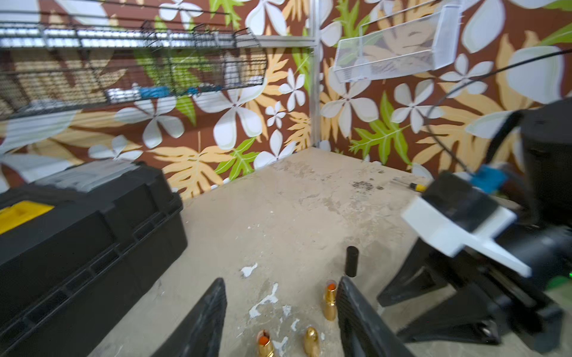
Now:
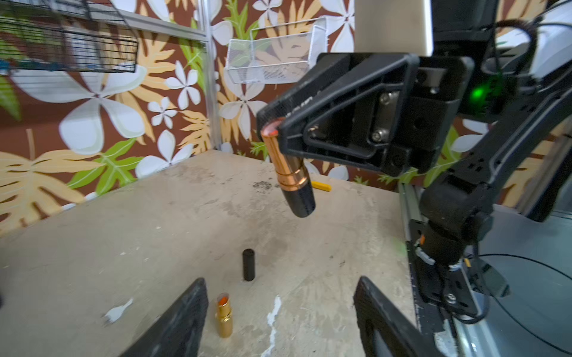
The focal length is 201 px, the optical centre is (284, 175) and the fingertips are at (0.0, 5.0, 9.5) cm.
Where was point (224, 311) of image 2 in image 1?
[331, 296]
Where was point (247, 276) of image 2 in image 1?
[348, 271]
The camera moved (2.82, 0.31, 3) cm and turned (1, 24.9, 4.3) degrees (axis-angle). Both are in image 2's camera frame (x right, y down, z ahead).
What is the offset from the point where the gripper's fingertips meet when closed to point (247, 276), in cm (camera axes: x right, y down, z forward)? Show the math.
Same point in image 1: (348, 271)
Lens distortion: small
Corrected for the turn = (348, 271) rotated by (-1, -24.9, -4.3) degrees = (266, 269)
Parallax in x = 266 - 247 = 19 px
Pixels from centre = 266 - 284 = -18 px
Depth = (focal length * move right - pixels from centre * move ahead) / parallax = (201 * 2.82 - (-18) * 3) / 19 = (566.82 - (-54)) / 19 = 620.82 / 19 = 32.7 cm
Right of the camera: about -6.0 cm
Down from the camera: about 15.4 cm
From the fingertips = (right, down, depth) - fingertips = (-6.0, 15.4, 32.7) - (0.0, 5.0, 9.5) = (-6.0, 10.4, 23.2) cm
Is that point where the fingertips would close? no
